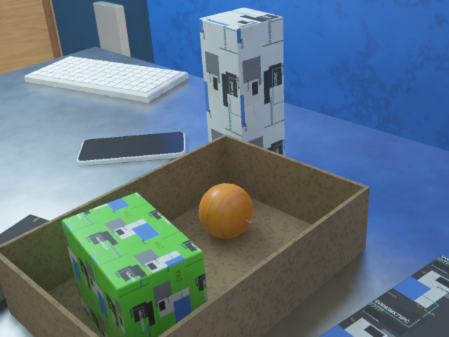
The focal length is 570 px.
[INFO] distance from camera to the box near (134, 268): 43.1 centimeters
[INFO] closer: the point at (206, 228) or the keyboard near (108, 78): The point at (206, 228)
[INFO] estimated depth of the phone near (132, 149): 82.2 centimeters
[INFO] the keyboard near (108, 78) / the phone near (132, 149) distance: 29.6 centimeters
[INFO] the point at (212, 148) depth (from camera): 67.5 centimeters
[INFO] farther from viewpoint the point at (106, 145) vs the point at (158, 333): The point at (106, 145)
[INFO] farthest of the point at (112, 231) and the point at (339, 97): The point at (339, 97)
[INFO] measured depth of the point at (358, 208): 56.1 centimeters
